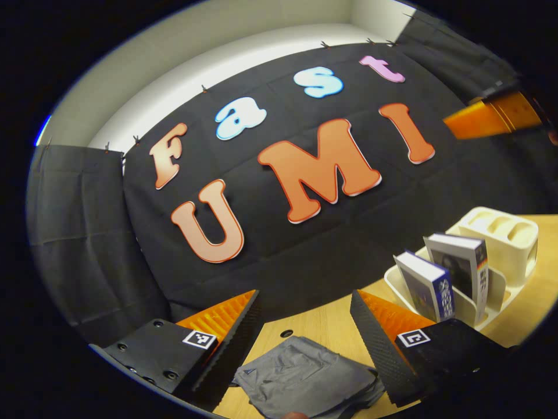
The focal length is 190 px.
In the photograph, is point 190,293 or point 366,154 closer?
point 366,154

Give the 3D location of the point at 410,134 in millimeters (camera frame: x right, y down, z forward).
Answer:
(532, -367, 575)

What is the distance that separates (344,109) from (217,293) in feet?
3.422

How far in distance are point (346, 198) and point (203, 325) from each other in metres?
0.639

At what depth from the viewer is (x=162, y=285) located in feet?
2.582

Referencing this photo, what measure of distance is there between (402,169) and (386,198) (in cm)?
15.7

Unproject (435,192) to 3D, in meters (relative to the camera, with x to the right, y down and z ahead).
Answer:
(0.649, -0.088, 0.574)

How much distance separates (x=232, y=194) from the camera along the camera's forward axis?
696 millimetres

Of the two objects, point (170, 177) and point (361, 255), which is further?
point (170, 177)

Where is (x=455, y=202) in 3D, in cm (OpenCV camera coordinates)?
(78.5, -4.2, 55.6)

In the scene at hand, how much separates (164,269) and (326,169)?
0.929 meters

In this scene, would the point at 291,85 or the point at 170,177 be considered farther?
the point at 170,177

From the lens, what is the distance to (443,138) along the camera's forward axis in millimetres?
551

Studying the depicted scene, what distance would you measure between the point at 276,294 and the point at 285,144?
2.199 feet

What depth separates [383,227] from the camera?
2.031ft

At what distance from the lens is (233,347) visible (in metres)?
0.073

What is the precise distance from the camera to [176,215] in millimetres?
745

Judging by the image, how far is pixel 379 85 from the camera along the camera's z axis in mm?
586

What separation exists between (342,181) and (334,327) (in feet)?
1.928

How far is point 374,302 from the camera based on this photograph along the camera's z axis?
10.6 cm

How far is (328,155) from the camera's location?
636mm
